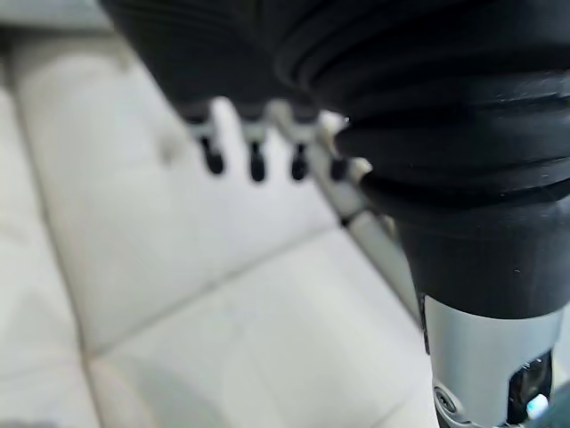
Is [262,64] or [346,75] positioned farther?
[262,64]

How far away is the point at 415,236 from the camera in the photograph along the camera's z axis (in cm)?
7.7

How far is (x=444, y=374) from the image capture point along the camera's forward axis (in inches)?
3.71

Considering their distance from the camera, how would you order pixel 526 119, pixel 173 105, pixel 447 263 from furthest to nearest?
1. pixel 173 105
2. pixel 447 263
3. pixel 526 119

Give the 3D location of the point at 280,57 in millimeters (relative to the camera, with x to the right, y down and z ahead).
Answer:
(-3, -41, 67)

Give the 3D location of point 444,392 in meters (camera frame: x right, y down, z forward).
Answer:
(0.054, 0.057, 0.099)

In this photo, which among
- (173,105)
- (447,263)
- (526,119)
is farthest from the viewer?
(173,105)

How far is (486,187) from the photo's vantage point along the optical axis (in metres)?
0.061

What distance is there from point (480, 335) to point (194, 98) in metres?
0.118

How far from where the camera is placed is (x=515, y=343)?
7.8cm

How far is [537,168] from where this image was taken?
5.7 centimetres

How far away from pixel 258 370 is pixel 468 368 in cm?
30.7

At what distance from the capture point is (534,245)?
6.4 centimetres

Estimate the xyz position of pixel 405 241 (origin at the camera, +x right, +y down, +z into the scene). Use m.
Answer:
(0.033, 0.003, 0.081)

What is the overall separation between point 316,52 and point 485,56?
32 millimetres

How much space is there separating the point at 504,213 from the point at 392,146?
0.092 feet

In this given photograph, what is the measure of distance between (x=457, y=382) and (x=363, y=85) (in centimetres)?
9.5

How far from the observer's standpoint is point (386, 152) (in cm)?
6.5

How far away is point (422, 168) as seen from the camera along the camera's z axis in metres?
0.065

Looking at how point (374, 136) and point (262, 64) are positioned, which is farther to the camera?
point (262, 64)

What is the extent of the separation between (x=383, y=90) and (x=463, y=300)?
6.0cm

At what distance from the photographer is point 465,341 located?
0.084m

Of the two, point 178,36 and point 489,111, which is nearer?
point 489,111
